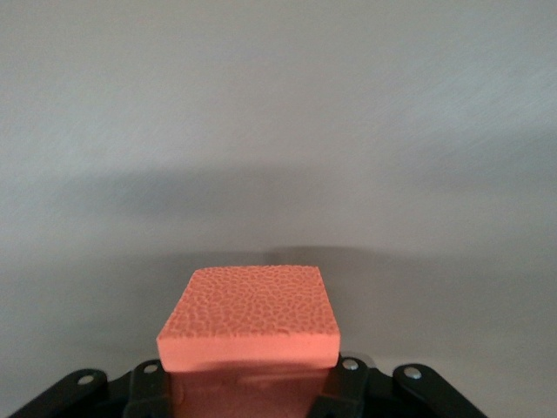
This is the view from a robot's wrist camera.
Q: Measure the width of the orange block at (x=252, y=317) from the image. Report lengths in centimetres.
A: 5.9cm
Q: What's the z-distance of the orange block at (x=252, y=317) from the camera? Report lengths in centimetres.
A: 12.0cm
